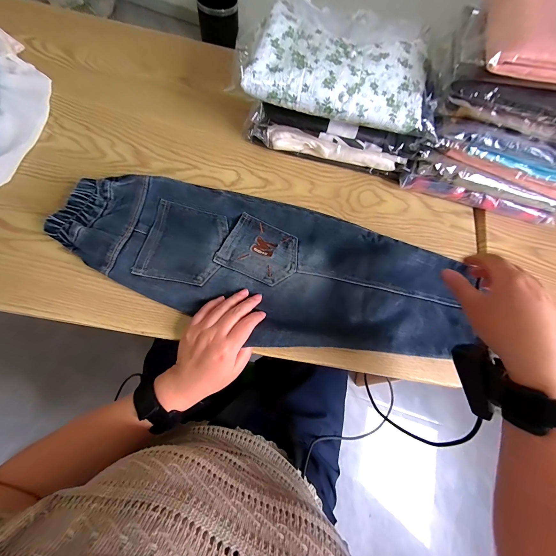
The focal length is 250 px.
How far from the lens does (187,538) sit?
176mm

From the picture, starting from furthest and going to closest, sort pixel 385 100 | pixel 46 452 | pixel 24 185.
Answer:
pixel 24 185 → pixel 385 100 → pixel 46 452

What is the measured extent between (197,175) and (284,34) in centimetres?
22.4

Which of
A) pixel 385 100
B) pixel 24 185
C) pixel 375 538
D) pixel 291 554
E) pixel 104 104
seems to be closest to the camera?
pixel 291 554

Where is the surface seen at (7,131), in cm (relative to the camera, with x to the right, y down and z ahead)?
(-41.9, -22.7, 39.1)

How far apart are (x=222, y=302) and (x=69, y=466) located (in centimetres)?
22.5

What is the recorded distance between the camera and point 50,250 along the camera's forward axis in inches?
13.66

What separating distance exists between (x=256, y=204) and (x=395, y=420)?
1.092 metres

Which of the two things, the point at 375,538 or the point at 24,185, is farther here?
the point at 375,538

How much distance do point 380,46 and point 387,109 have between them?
8.8cm

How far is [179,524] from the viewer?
18.1 centimetres

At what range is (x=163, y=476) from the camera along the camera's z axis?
0.213m

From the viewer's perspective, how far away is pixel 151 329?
0.332m

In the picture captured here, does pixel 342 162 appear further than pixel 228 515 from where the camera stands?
Yes

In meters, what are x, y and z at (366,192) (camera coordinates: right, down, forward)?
(0.155, -0.149, 0.438)

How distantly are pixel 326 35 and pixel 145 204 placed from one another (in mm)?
335

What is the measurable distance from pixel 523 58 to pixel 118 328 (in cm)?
56.5

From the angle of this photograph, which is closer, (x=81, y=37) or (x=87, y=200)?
(x=87, y=200)

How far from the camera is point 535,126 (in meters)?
0.325

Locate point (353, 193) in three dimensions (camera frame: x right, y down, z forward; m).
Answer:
(0.130, -0.147, 0.436)

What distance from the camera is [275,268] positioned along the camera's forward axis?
1.182 feet

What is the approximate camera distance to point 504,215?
442 mm

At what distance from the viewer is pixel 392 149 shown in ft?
1.274
